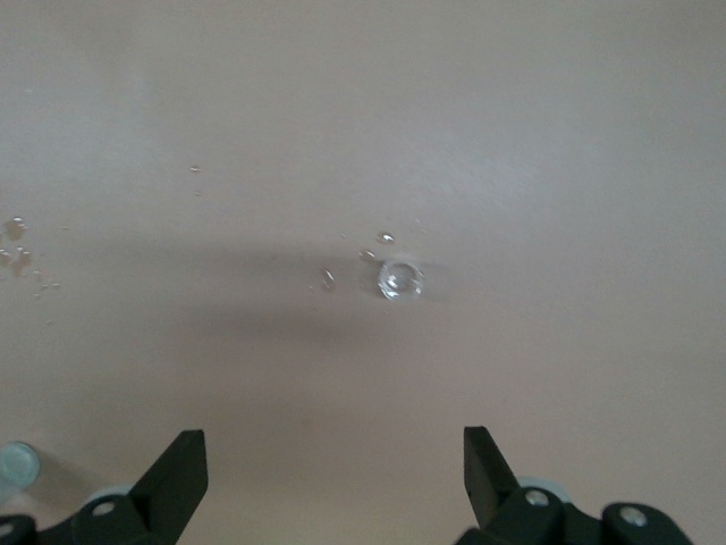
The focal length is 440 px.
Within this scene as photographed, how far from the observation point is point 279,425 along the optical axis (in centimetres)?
62.5

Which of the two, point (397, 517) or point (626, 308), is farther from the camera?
point (397, 517)

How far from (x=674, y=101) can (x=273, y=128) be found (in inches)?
19.40

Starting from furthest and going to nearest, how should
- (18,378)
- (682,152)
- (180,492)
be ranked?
(18,378) → (682,152) → (180,492)

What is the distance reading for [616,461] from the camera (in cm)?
60.2

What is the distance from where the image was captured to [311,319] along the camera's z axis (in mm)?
598

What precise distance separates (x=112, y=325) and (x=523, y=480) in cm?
62.1

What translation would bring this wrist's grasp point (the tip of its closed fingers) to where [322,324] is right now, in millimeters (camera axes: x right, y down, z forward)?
(-48, 8, 434)

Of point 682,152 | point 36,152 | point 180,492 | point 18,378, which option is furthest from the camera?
point 18,378

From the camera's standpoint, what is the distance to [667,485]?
0.602 meters

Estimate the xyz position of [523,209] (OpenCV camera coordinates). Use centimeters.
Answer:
(20.0, -8.2, 55.7)

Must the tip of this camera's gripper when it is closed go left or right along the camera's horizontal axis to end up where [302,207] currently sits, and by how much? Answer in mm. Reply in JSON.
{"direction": "left", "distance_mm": 73}

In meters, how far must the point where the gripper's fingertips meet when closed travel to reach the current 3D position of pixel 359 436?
0.487

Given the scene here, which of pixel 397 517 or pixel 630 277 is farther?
pixel 397 517

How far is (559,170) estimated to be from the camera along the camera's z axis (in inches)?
21.53

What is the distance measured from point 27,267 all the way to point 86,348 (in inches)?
5.49

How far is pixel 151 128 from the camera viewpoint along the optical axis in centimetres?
57.5

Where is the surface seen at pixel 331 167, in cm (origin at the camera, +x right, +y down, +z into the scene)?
(-4.4, -13.7, 56.5)

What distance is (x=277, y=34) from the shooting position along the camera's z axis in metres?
0.546

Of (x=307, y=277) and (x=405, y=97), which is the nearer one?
(x=405, y=97)

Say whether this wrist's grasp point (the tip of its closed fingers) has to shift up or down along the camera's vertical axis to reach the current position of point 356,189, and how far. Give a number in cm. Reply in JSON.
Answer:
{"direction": "up", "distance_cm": 16.9}

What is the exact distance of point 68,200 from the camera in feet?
1.960

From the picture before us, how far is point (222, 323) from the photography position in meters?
0.608

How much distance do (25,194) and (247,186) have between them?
1.037 feet

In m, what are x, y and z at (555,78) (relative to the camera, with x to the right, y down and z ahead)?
(0.231, -0.238, 0.531)

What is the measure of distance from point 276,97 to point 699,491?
778mm

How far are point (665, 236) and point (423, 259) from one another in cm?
30.5
